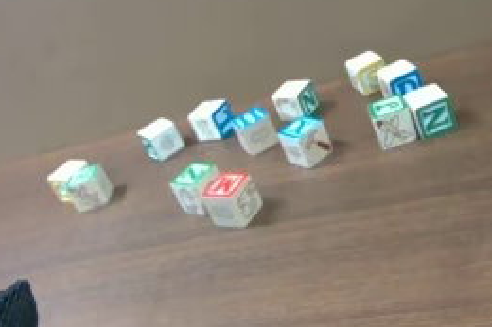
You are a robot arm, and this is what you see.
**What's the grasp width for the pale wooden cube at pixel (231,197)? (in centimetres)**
About 4.1 cm

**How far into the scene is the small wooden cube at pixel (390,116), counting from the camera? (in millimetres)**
About 485 mm

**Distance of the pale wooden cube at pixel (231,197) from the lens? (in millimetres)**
About 454 mm

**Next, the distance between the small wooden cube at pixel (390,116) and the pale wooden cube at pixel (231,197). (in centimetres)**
About 13.7 cm

